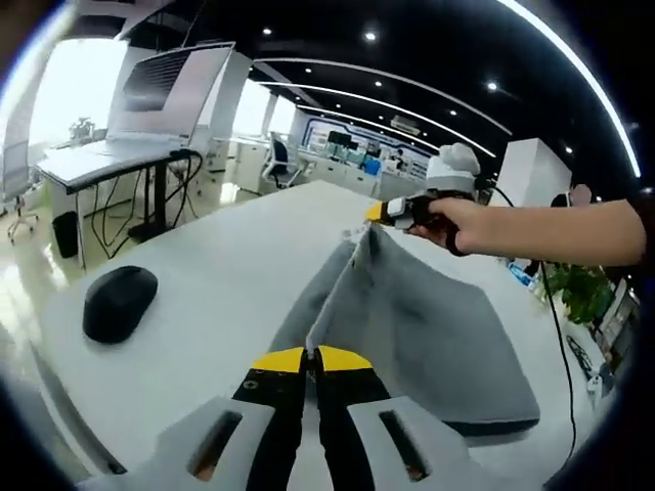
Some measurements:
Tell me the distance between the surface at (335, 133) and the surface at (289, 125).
About 4.4 feet, straight-line.
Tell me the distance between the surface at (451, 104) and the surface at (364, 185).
About 9.9 feet, straight-line.
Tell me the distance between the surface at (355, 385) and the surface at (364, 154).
About 20.2 feet, straight-line.
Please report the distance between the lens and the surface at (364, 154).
Depth: 18.0 feet.
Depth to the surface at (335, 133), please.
It's about 17.9 feet away.
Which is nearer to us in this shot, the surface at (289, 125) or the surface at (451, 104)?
Looks like the surface at (451, 104).
